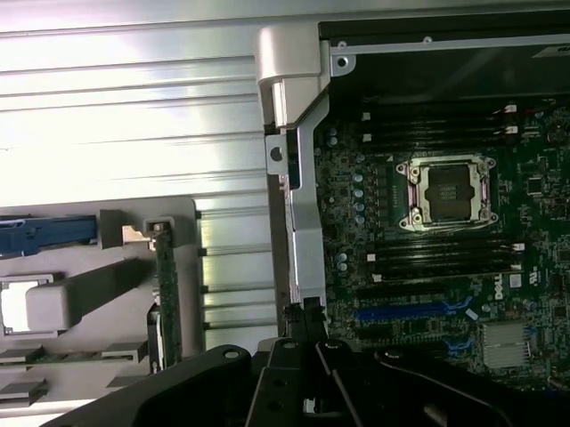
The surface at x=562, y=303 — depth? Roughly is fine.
around 36 centimeters
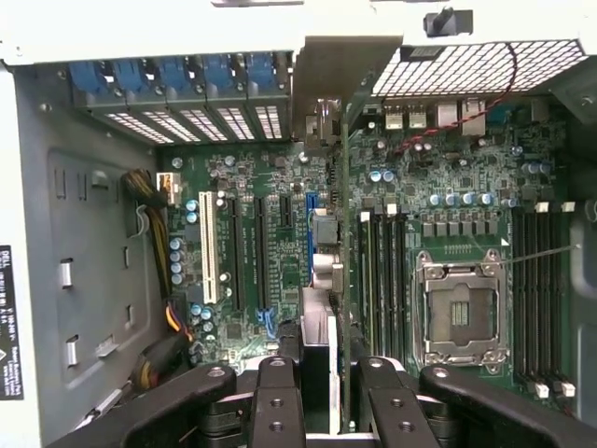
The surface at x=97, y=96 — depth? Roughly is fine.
around 18 centimeters
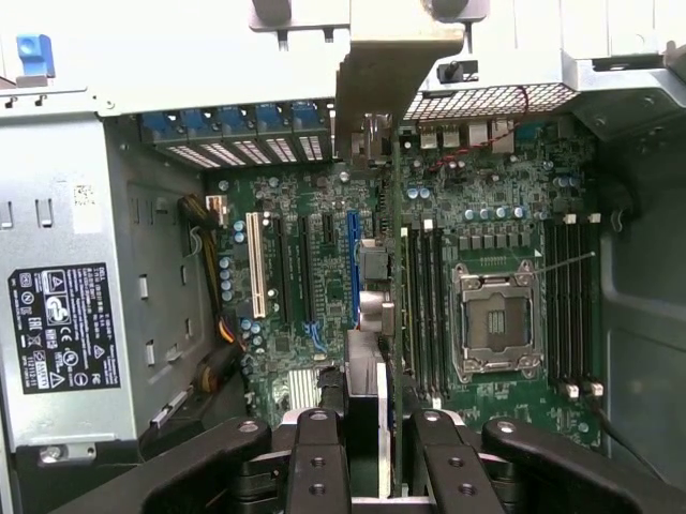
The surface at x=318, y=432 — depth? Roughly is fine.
around 10 centimeters
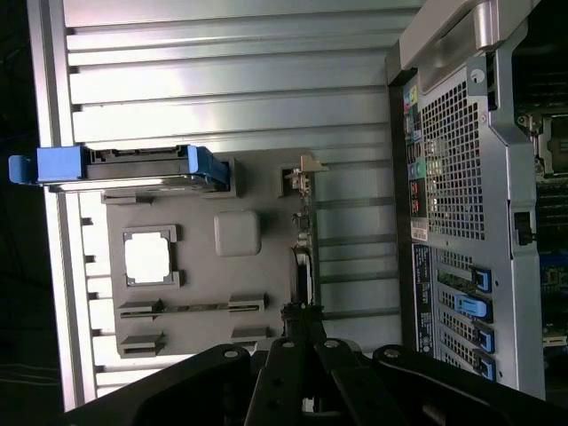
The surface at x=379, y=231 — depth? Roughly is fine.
around 37 centimeters
